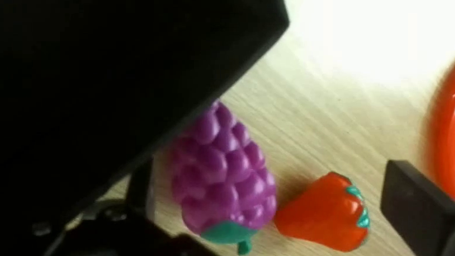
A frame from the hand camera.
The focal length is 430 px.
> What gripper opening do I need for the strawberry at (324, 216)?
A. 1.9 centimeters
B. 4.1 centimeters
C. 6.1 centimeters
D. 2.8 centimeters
B
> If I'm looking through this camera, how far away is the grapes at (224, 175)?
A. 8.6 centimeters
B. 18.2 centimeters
B
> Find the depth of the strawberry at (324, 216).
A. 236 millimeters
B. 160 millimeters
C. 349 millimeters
A
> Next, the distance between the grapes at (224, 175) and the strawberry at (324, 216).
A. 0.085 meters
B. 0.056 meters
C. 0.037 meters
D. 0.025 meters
A
